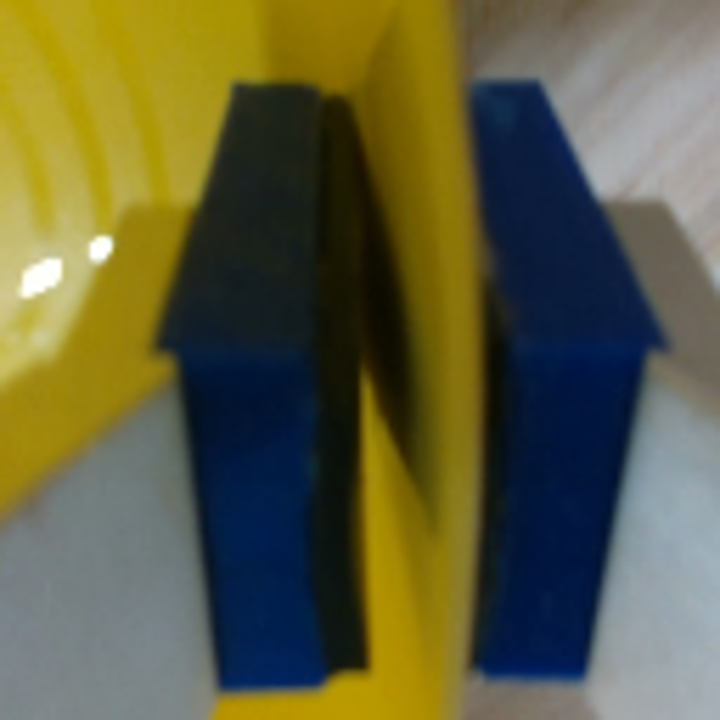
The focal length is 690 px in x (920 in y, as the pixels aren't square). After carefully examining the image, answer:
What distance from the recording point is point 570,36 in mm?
103

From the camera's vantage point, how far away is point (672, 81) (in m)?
0.105

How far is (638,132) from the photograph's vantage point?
108 millimetres

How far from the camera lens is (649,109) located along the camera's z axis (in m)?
0.106

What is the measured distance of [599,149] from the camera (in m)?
0.109

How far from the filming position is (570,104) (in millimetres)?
106
